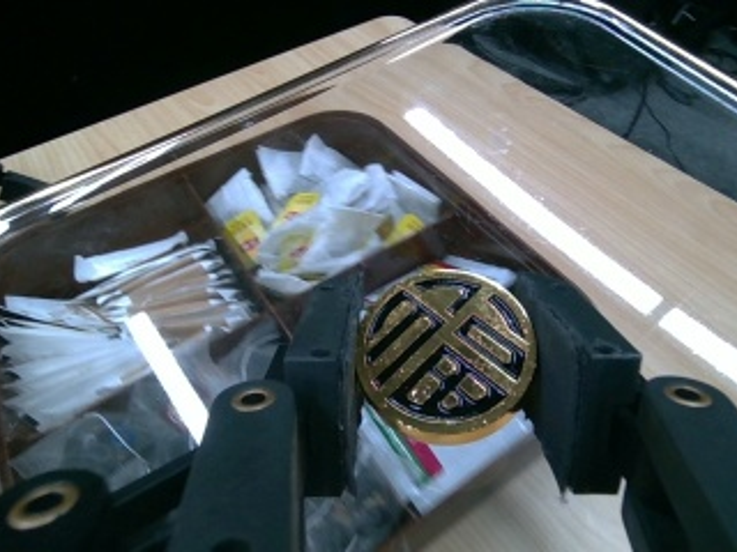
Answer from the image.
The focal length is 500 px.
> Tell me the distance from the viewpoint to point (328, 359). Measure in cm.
7.2 centimeters.
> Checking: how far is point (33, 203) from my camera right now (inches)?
11.4 inches.
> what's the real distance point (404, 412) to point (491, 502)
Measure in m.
0.188 meters.
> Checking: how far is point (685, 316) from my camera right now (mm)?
298 millimeters.
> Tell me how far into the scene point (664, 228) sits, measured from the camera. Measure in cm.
34.3 centimeters.
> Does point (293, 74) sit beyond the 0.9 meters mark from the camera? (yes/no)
No.
